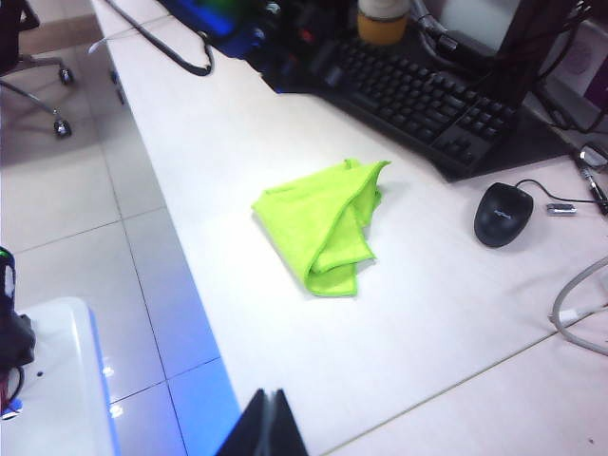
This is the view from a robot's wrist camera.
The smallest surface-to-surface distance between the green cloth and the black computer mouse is 12.1 cm.
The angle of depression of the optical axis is 52°.
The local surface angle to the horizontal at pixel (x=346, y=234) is 29°.
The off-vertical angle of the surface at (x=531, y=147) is 81°.
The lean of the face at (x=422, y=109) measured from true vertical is 82°.
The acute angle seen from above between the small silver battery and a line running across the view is 0°.
